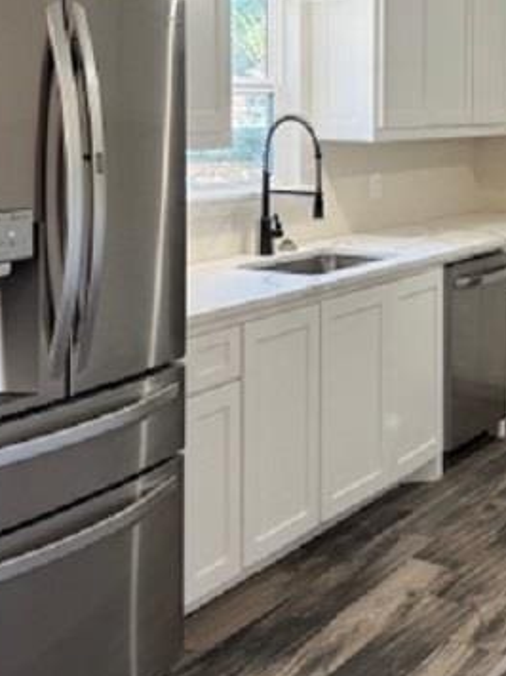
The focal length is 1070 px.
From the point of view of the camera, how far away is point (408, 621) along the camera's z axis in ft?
10.5

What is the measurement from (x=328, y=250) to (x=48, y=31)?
7.06ft

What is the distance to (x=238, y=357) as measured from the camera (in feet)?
10.3

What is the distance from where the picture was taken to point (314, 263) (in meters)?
4.12

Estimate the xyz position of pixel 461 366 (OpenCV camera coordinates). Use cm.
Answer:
(84, 11, 430)

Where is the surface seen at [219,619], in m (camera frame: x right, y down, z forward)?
(-0.09, 0.80, 3.25)

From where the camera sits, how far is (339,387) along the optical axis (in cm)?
360

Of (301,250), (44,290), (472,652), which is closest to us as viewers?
(44,290)

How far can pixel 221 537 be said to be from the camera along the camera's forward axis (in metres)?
3.20

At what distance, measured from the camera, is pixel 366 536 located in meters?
3.78

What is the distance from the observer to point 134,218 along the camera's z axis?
2.49 metres

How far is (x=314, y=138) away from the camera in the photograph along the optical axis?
13.6 feet

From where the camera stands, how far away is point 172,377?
8.98 feet

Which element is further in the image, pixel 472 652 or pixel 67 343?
pixel 472 652

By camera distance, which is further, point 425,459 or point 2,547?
point 425,459

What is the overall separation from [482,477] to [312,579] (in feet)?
3.70

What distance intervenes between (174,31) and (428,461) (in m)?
2.26

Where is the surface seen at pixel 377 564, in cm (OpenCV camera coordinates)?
(41, 72, 356)

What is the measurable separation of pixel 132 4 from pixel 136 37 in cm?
7

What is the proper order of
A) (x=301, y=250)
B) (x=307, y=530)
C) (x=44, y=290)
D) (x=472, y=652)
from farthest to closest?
1. (x=301, y=250)
2. (x=307, y=530)
3. (x=472, y=652)
4. (x=44, y=290)

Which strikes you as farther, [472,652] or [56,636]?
[472,652]

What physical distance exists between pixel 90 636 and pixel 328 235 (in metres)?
2.34

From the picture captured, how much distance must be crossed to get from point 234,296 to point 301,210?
129 centimetres
